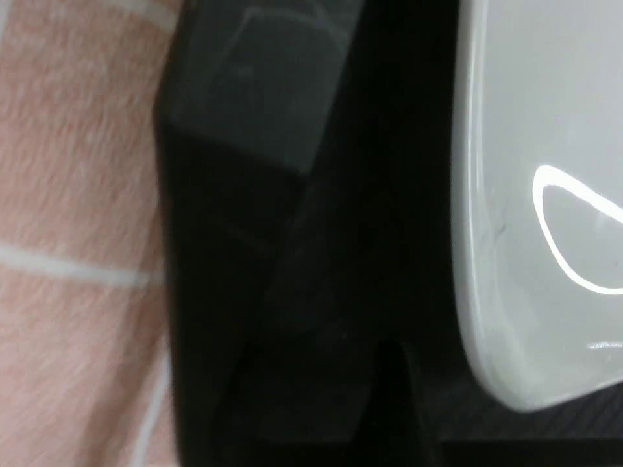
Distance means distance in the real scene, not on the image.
Q1. how far apart the point at [374, 53] and the point at [479, 279]
Answer in a sentence.
A1. I get 6cm.

Q2. how far apart the point at [252, 358] and the point at [450, 148]
Answer in a sentence.
A2. I get 7cm.

Q3. how far apart the point at [436, 87] and the point at [197, 392]
Answer in a sentence.
A3. I get 8cm.

